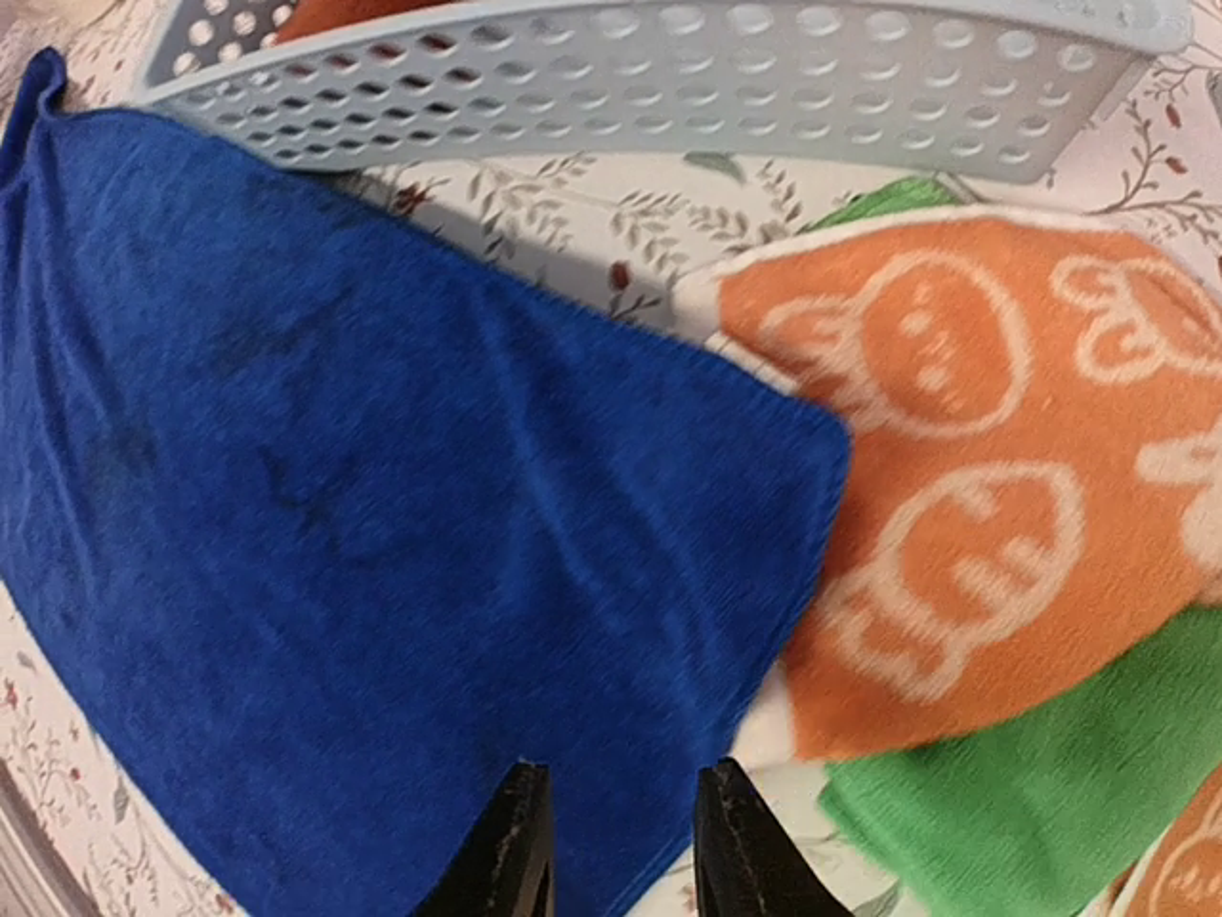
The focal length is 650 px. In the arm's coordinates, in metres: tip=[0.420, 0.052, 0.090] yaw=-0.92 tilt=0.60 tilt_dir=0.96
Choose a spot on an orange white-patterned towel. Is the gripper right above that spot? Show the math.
Orange white-patterned towel: pixel (974, 497)
Going straight down, the gripper lands at: (679, 686)
Gap right in the image ≈ 0.067 m
Gap up in the image ≈ 0.045 m
Image right, in the arm's axes = (cos(yaw), sin(yaw)) = (cos(-0.92), sin(-0.92)) = (0.606, -0.796)
Image up, in the arm's axes = (-sin(yaw), cos(yaw)) = (0.796, 0.606)
Move = gap right × image right + gap up × image up = 0.067 × (0.606, -0.796) + 0.045 × (0.796, 0.606) = (0.076, -0.026) m
New position = tip + move = (0.420, 0.052) + (0.076, -0.026) = (0.496, 0.026) m
Length of the move = √(0.076² + (-0.026)²) = 0.080 m
Lined up (within 0.02 m)? 0.080 ≥ 0.02, so no
